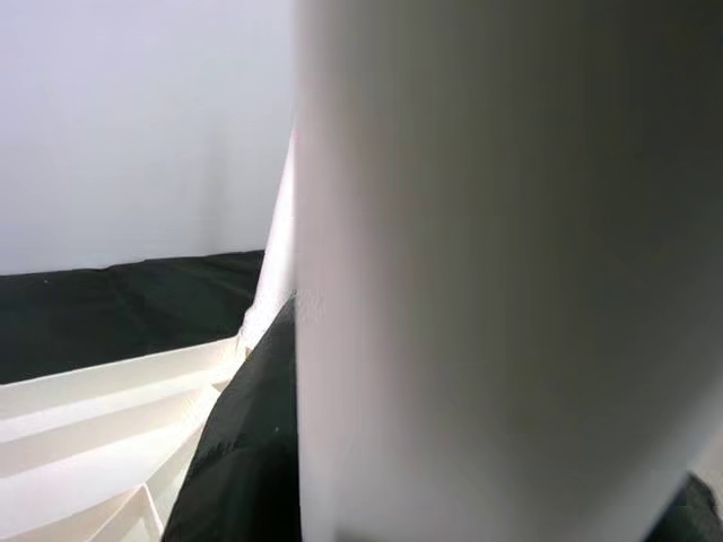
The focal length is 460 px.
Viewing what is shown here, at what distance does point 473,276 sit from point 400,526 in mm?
32

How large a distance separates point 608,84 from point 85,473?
0.392 m

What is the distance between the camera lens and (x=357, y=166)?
6.2cm

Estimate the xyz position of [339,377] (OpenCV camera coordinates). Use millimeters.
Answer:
(-3, 13, 56)

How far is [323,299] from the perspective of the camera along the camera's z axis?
2.37 inches

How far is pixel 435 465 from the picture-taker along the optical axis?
2.09 inches

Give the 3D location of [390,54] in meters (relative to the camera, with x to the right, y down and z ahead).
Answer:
(0.003, -0.031, 0.064)

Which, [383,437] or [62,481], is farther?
[62,481]

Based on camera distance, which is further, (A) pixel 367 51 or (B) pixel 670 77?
(A) pixel 367 51

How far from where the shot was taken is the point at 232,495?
0.058 meters

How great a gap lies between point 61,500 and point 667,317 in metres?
0.370

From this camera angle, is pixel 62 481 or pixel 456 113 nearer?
pixel 456 113

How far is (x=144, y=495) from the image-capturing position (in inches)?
12.39

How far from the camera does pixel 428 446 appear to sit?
5.3 cm

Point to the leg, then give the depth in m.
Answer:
[487,271], 0.050 m

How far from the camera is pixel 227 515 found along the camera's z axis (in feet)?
0.183

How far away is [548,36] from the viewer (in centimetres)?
4.8

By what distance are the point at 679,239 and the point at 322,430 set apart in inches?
1.85
